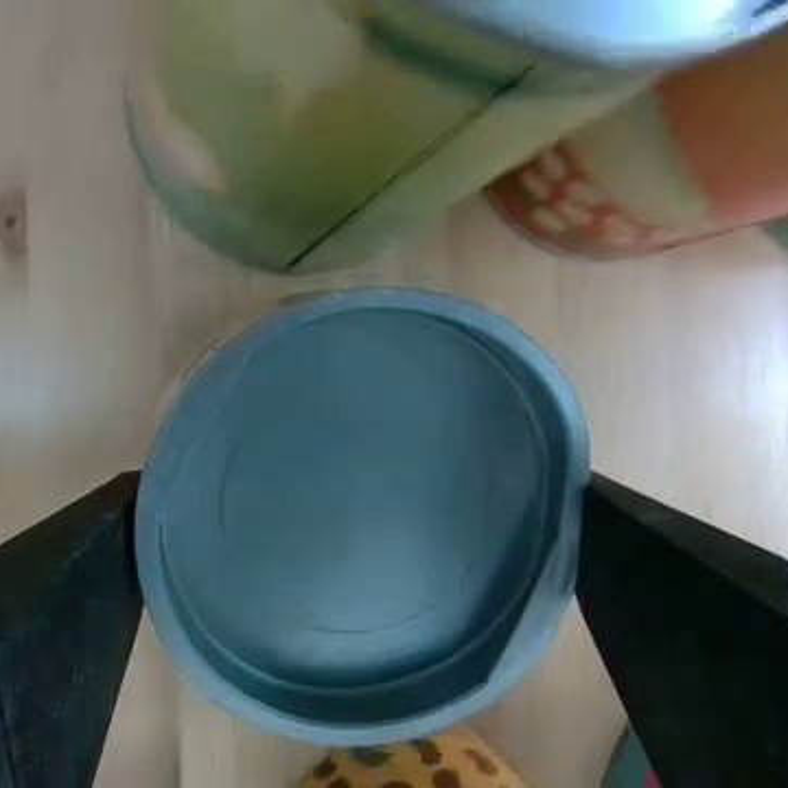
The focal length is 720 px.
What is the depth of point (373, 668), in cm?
11.0
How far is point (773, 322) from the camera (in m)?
0.177
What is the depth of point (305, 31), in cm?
6.4
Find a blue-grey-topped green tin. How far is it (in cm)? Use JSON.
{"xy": [368, 469], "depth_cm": 10.7}
